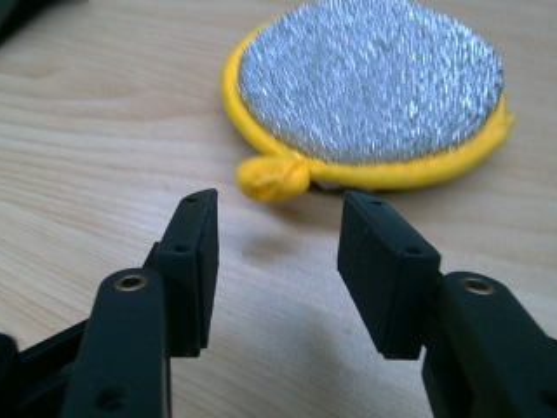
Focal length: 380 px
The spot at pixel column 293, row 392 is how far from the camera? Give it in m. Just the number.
0.114
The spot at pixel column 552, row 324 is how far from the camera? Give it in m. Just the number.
0.129
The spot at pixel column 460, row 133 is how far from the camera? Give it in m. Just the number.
0.138
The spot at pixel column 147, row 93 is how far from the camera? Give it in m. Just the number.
0.188
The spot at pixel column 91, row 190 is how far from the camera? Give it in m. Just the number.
0.153
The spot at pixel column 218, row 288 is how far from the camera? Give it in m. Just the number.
0.132
